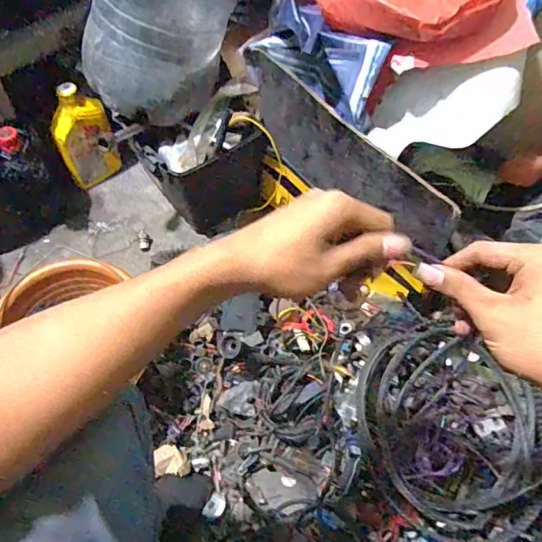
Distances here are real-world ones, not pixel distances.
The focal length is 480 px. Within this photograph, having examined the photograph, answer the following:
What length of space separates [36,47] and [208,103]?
333mm

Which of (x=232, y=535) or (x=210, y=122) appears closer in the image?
(x=232, y=535)

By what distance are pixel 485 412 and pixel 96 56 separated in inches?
33.48

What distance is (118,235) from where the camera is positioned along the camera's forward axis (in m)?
1.016

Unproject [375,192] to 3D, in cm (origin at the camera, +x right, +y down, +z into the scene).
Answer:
(15.6, -11.7, 75.1)

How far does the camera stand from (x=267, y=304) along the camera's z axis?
81.7 cm

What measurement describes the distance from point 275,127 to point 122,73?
0.890ft

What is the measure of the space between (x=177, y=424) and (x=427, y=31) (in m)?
0.646

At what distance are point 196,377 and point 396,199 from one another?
0.425 meters

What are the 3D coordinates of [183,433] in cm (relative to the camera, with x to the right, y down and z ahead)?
(-14.4, 26.7, 76.5)

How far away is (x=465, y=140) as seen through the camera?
644mm

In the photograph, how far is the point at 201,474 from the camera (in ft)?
2.399

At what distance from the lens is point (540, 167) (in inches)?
30.83

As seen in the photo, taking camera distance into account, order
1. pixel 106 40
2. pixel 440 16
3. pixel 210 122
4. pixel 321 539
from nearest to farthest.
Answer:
1. pixel 440 16
2. pixel 321 539
3. pixel 106 40
4. pixel 210 122

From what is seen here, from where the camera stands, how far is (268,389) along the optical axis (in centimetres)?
74.5

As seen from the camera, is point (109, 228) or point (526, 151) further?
point (109, 228)

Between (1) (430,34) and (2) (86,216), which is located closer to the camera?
(1) (430,34)

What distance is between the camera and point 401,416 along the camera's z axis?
2.391 ft

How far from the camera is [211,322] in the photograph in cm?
80.5

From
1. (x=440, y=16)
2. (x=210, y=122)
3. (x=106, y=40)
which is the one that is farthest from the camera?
(x=210, y=122)

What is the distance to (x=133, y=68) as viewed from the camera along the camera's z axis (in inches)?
31.40

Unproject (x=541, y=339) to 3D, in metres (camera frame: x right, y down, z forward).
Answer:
(0.166, 0.043, 0.309)

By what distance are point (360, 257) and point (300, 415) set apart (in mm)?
444
